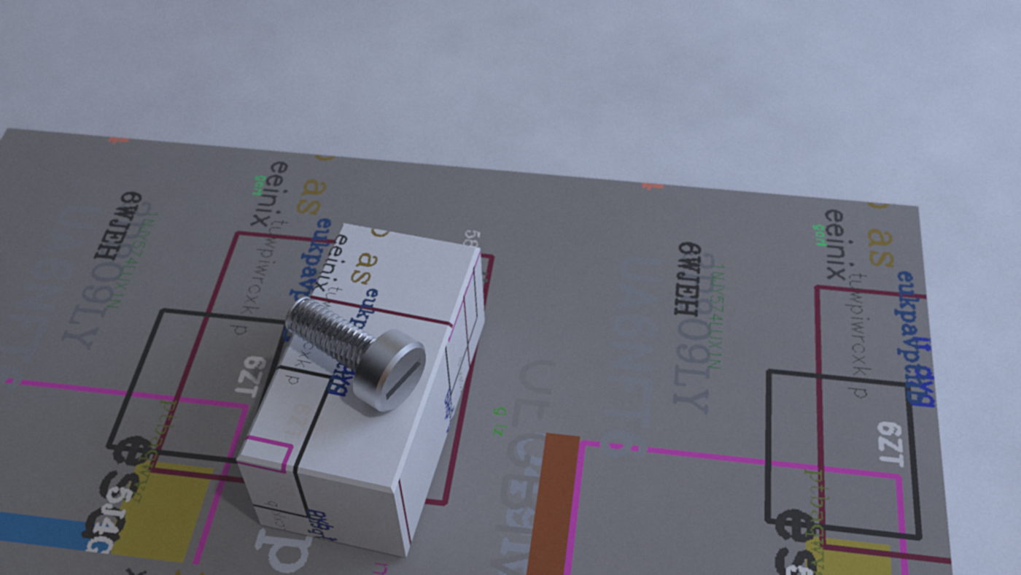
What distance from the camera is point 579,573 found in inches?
9.70

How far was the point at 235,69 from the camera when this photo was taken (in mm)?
390

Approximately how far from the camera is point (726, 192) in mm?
310

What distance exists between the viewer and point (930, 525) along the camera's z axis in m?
0.251

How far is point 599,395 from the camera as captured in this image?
27.3 centimetres

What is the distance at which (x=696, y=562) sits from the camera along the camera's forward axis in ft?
0.811

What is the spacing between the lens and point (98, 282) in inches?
11.65

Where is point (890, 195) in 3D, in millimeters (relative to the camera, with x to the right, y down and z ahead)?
(109, -26, 351)

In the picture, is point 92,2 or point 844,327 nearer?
point 844,327

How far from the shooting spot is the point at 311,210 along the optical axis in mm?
309

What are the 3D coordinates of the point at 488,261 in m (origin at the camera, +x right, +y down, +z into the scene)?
(-0.005, -0.006, 0.298)

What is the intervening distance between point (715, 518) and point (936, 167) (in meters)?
0.157

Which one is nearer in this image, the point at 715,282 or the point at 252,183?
the point at 715,282

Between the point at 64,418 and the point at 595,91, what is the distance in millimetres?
189

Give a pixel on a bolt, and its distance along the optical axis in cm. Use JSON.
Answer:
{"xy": [370, 357], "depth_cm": 22.8}

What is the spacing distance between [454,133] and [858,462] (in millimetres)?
165

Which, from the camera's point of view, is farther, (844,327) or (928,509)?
(844,327)

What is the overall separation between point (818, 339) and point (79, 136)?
19.9cm
